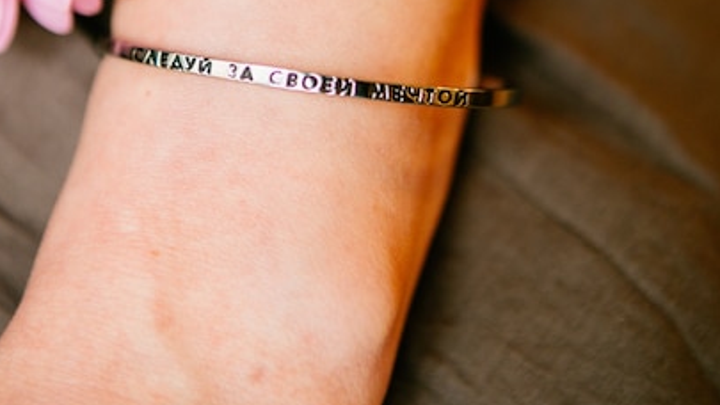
how far away is the surface at column 420, row 73 from the thin silver bangle at column 317, row 79
I need it in cm.
Answer:
around 2.1cm
Could you check if the thin silver bangle is closer to the camera than 10cm?
Answer:
no
Is the surface at column 624, row 52 or is the surface at column 237, row 141 the farther one from the camera?
Answer:
the surface at column 624, row 52
From the viewpoint of this shot, is the surface at column 420, row 73 under 10cm away?
Answer:
no
What's the depth of the surface at column 269, row 331 in this frame? I need it in cm.
Answer:
around 15.1cm
Q: distance between the surface at column 237, row 141 and the surface at column 624, row 52? I need it in cm.
Answer:
around 9.7cm
